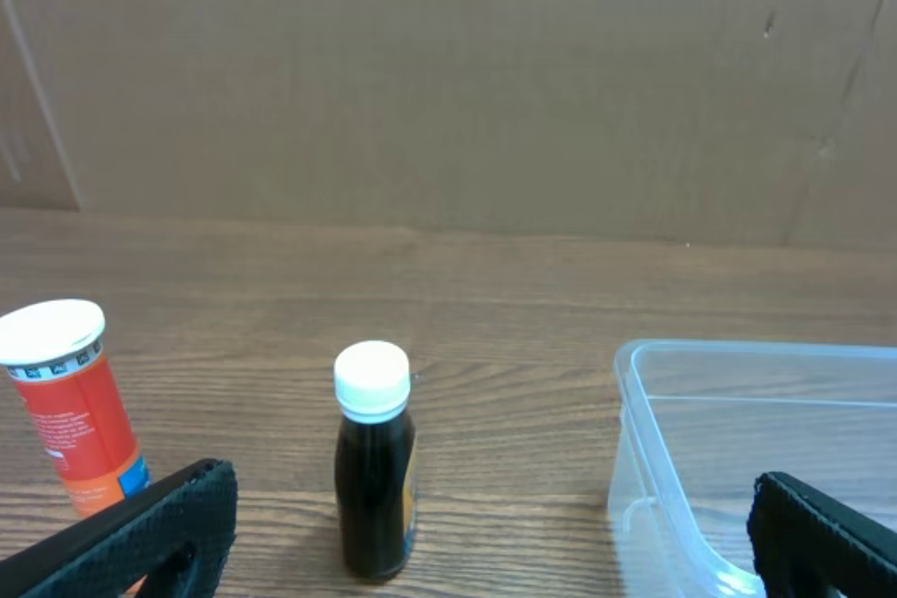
the container at (886, 422) left/right from fingers (metres; count right as positive): 0.210
the round white cap at (42, 333) sideways correction (metres; use signs: + is right): -0.150
